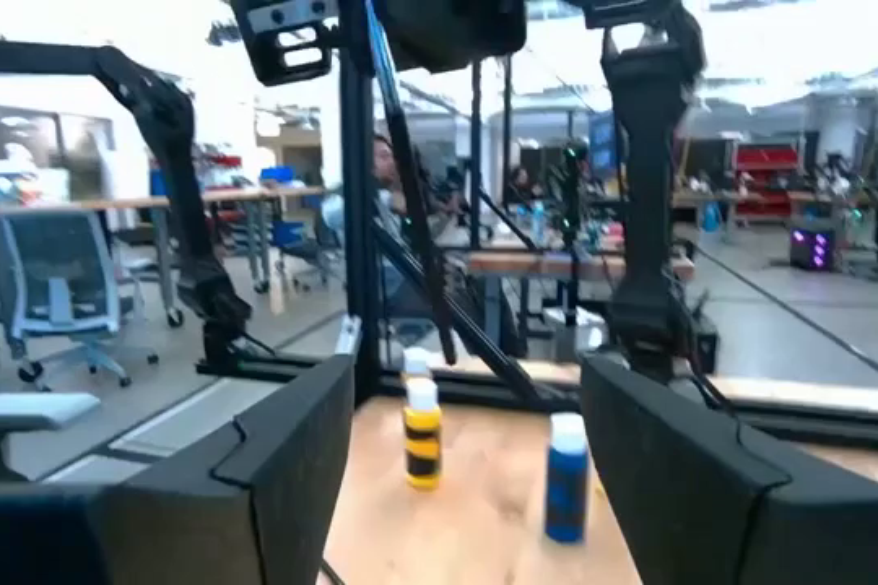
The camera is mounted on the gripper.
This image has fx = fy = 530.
Is the blue bottle seen at [568, 441] farther than 0.64 m from the gripper's fingertips by straight-line distance?
[A] No
[B] Yes
Answer:
[A] No
Tell me: which way should the gripper move sideways to avoid the small yellow bottle seen at [423, 405], left or right?
[A] right
[B] left
Answer:
[A] right
